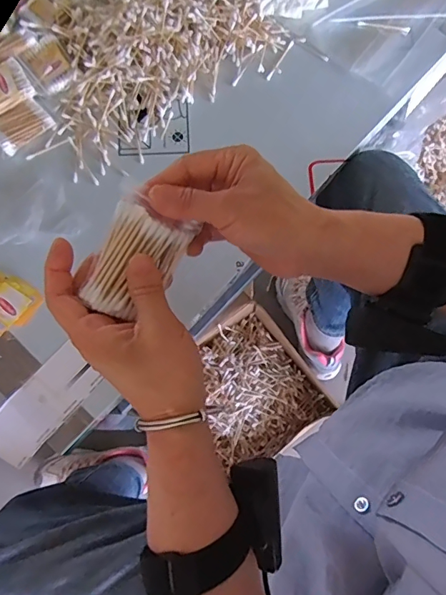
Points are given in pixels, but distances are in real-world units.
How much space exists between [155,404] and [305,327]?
63.2 centimetres

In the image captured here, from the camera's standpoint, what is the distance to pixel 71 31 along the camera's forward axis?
590 millimetres

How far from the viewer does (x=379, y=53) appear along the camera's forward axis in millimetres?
614

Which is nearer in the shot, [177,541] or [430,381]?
[177,541]

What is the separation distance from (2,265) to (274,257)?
0.37m

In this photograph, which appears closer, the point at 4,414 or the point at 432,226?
the point at 432,226

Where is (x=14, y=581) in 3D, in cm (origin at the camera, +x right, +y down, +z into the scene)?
(-19.7, 26.8, 43.3)

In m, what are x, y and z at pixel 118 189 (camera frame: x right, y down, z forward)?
(-0.129, -0.133, 0.564)

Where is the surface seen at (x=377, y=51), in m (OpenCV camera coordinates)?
(0.206, -0.327, 0.612)

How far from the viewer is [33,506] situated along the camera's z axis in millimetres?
504

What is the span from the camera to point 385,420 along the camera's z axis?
0.41 metres

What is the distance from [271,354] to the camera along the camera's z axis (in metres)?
0.94

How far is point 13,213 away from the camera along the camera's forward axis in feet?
1.82

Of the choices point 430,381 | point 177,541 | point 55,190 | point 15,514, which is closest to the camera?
point 177,541

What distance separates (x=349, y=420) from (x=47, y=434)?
1.033ft

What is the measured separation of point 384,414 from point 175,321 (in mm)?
230

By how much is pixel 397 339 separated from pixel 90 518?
34.7 centimetres

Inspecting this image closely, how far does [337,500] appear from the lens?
0.37 m

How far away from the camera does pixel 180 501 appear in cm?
28.0

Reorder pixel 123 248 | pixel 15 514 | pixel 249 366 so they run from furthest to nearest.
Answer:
1. pixel 249 366
2. pixel 15 514
3. pixel 123 248

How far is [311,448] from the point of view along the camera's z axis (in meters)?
0.46

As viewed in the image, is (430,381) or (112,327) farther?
(430,381)

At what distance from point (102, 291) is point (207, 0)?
1.555 feet
